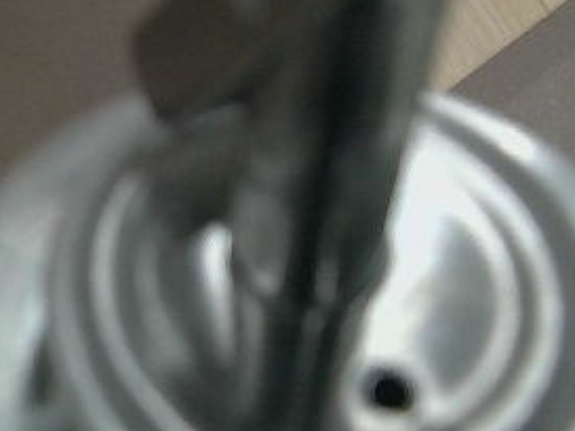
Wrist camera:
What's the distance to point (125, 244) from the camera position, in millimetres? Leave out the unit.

128

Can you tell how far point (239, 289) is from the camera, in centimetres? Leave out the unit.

13

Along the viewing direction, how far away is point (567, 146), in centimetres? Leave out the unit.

37

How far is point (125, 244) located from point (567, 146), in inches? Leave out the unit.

11

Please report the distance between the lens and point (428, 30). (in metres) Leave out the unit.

0.09

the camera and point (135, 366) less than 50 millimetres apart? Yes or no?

no

